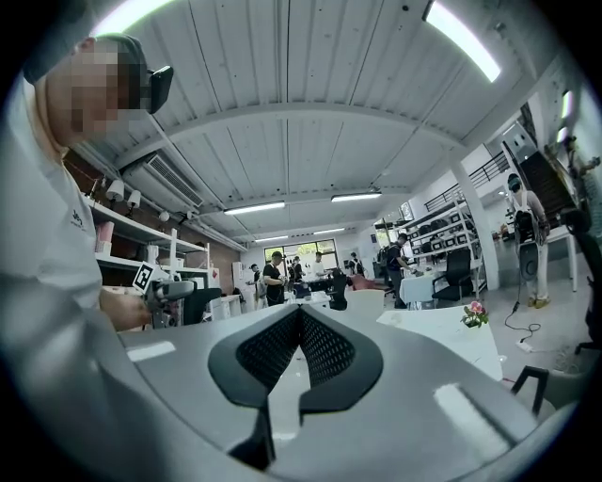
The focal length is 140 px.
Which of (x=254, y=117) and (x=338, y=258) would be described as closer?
(x=254, y=117)

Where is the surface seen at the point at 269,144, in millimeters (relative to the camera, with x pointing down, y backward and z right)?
(-1263, -1745, -456)

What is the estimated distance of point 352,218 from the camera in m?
4.876

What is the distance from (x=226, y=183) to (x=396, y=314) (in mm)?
2964

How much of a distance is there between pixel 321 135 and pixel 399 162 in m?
1.854

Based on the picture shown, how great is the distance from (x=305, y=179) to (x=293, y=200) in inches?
21.25

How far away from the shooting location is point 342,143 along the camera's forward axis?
1.895 metres

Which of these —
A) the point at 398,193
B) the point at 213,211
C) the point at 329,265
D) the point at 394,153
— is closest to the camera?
the point at 394,153

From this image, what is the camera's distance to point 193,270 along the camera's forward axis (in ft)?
6.987

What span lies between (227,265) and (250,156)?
13.722 feet

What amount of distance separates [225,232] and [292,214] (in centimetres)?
253.4

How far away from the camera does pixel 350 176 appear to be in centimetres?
275.3

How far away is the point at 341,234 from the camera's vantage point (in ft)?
17.432

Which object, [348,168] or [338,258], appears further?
[338,258]

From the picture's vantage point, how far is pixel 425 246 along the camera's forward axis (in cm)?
283.5

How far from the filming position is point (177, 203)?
2.223 m

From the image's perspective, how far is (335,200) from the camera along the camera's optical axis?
9.469 feet

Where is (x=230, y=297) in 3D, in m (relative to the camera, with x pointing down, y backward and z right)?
(1.845, -3.774, -2.135)

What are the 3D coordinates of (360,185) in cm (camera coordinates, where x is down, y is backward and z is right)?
(-119.2, -317.0, 140.8)

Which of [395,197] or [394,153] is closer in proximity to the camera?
[394,153]

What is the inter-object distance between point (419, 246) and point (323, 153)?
3.249 m

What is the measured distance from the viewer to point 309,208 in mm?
3947

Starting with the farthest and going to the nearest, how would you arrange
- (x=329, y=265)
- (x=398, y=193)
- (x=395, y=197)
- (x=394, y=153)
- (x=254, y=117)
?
(x=329, y=265), (x=395, y=197), (x=398, y=193), (x=394, y=153), (x=254, y=117)
